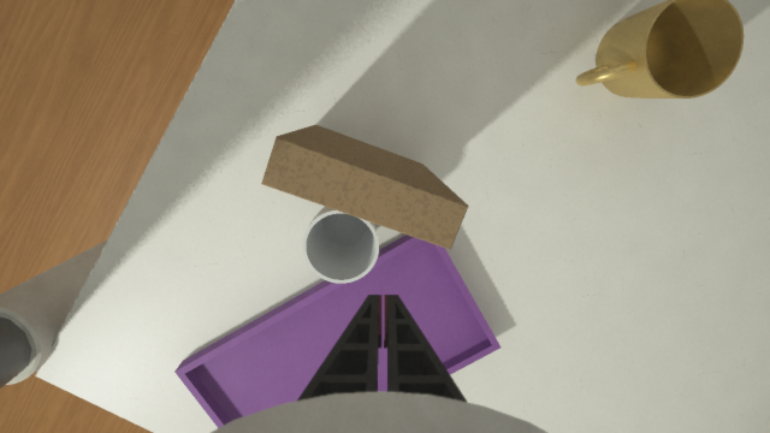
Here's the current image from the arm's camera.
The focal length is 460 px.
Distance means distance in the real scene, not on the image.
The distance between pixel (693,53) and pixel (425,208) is 34 centimetres.
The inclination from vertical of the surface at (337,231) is 90 degrees.
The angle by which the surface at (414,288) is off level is 0 degrees.
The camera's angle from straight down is 13 degrees.
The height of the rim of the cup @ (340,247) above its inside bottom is 9 centimetres.
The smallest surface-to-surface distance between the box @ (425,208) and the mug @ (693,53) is 15 centimetres.
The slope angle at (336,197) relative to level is 0 degrees.
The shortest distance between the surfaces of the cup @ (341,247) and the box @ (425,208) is 2 centimetres.
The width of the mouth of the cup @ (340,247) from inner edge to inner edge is 6 centimetres.
